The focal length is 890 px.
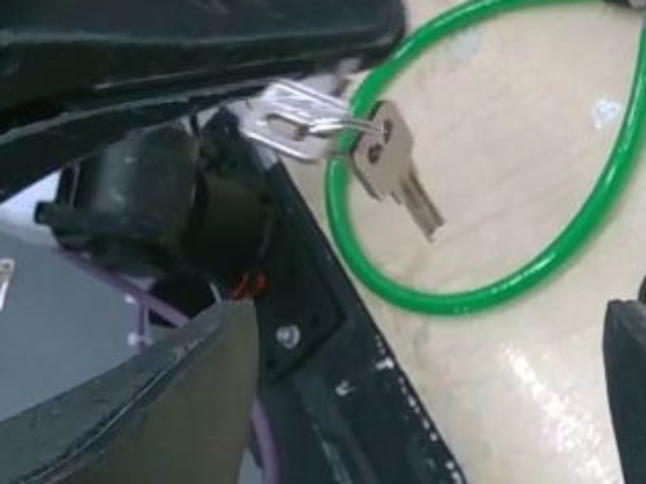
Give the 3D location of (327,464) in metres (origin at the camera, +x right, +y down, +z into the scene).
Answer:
(0.004, 0.125, 0.517)

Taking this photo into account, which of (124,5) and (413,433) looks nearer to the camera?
(124,5)

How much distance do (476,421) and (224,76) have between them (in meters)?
0.325

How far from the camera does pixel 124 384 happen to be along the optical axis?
104 millimetres

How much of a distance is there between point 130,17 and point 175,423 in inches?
4.14

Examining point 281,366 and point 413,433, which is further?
point 281,366

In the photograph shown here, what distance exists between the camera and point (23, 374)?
723 mm

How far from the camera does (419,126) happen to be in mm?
539

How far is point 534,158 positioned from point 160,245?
0.208 metres

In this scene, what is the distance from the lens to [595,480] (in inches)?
16.60

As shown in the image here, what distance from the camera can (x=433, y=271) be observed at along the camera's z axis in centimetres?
50.8

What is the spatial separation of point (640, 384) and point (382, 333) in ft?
1.346

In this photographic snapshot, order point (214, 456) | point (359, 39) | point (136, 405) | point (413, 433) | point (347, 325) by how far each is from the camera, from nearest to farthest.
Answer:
1. point (136, 405)
2. point (214, 456)
3. point (359, 39)
4. point (413, 433)
5. point (347, 325)

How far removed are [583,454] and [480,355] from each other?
0.076 m

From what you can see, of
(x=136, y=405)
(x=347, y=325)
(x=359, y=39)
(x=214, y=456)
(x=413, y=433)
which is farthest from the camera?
(x=347, y=325)

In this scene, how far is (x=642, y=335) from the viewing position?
0.387ft

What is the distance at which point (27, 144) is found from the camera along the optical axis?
7.77 inches

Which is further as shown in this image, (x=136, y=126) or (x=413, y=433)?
(x=413, y=433)

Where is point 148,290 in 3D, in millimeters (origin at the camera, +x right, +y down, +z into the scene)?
(-119, 32, 649)

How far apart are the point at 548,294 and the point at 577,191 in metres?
0.056

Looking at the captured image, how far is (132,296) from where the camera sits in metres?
0.653

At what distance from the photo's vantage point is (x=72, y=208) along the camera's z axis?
18.77 inches

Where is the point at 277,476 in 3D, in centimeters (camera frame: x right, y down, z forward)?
(-2.4, 13.6, 53.8)
